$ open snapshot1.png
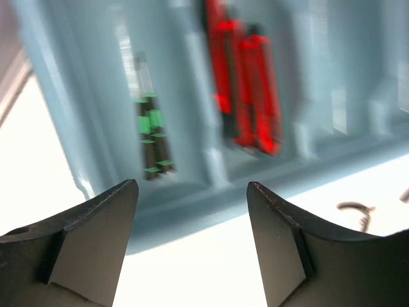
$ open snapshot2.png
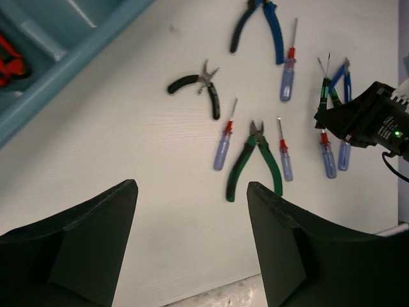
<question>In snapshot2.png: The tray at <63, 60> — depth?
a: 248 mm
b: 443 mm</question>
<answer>a: 248 mm</answer>
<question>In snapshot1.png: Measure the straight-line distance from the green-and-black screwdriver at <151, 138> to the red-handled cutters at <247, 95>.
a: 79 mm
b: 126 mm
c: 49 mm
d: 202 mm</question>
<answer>b: 126 mm</answer>
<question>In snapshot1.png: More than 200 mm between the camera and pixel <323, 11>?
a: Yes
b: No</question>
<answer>a: Yes</answer>
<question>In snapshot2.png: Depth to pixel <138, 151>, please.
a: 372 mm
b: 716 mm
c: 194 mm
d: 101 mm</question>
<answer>a: 372 mm</answer>
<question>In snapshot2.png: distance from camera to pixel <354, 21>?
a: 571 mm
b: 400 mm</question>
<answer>a: 571 mm</answer>
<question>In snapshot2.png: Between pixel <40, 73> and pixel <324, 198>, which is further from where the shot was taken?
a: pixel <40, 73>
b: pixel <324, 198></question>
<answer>b: pixel <324, 198></answer>
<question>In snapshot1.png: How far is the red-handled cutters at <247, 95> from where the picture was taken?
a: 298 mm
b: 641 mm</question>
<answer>a: 298 mm</answer>
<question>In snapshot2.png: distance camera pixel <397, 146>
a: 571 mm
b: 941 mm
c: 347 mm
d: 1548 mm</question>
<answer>c: 347 mm</answer>
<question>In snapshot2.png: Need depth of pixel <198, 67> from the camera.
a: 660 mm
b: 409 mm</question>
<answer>b: 409 mm</answer>
